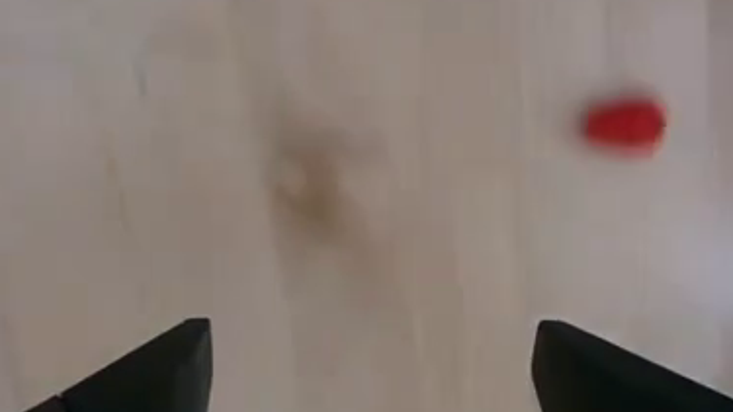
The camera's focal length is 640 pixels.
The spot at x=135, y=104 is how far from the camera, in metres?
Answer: That's 0.201 m.
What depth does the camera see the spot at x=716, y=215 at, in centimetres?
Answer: It's 28.1 cm away.
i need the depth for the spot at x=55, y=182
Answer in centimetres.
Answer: Roughly 19.4 cm.
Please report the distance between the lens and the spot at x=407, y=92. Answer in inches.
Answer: Roughly 9.1 in.
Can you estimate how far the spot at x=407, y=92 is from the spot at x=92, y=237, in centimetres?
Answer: Somewhere around 11.9 cm.
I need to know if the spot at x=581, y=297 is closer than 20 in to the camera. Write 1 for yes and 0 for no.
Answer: 1
